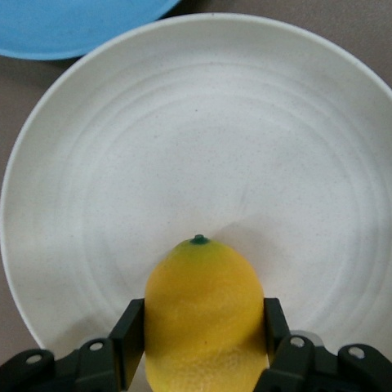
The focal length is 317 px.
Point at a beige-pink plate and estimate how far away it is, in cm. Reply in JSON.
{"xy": [289, 163], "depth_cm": 16.9}
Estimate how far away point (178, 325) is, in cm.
12.9
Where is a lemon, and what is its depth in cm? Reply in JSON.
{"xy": [201, 315], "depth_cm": 12.8}
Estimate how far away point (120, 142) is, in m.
0.168
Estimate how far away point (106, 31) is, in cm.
15.2
